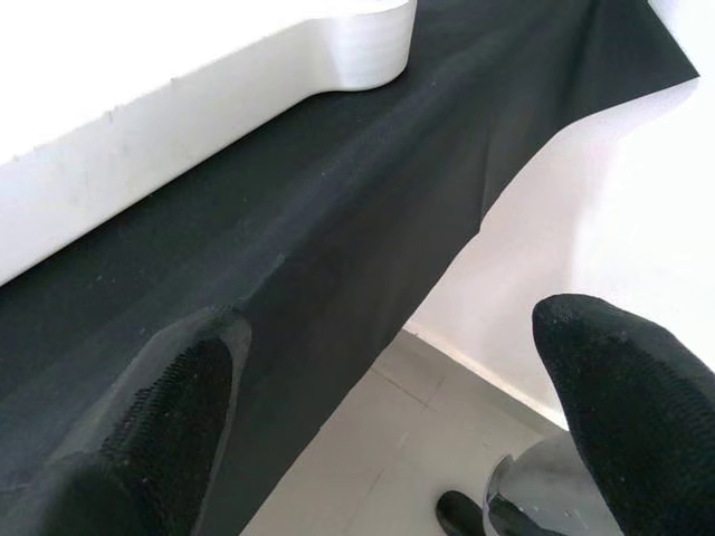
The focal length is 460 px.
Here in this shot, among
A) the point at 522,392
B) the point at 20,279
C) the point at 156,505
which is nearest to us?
the point at 156,505

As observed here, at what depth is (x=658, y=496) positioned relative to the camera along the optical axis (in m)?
0.066

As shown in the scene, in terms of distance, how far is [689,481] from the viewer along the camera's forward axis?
0.062 meters

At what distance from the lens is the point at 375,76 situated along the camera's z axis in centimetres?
22.5

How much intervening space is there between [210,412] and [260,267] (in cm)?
8.8

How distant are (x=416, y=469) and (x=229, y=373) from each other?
2.629 ft

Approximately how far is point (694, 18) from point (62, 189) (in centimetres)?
42.7

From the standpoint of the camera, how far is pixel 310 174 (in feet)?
0.632

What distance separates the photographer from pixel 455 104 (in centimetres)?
23.3

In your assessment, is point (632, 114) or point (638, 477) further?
point (632, 114)

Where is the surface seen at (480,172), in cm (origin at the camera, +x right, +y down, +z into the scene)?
(7.4, -5.8, 28.2)

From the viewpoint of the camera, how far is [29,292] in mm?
157

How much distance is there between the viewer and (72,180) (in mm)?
157

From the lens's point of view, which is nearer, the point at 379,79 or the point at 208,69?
the point at 208,69

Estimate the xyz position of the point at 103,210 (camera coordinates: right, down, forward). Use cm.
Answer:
(-9.7, -2.1, 17.2)

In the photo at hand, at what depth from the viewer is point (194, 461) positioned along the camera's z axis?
0.072 meters

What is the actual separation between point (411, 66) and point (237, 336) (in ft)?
0.660

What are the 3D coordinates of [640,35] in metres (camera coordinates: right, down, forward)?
(0.210, -0.174, 0.342)

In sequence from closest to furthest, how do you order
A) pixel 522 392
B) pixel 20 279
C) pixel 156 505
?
pixel 156 505
pixel 20 279
pixel 522 392

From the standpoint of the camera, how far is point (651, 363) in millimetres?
71

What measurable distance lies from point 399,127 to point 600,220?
37.0 centimetres

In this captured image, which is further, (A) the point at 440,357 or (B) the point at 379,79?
(A) the point at 440,357
